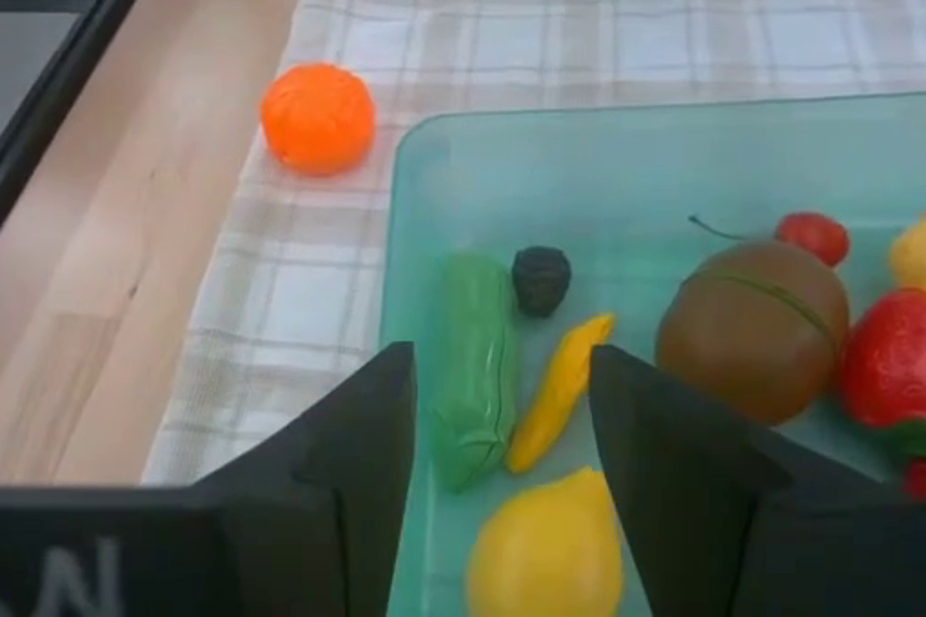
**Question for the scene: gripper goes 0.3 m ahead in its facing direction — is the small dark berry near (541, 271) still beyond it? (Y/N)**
N

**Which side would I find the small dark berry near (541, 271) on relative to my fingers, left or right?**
right

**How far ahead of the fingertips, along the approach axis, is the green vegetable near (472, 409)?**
0.071 m

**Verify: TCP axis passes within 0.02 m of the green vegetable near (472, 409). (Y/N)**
N

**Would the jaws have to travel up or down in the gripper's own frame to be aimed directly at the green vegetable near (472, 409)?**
down

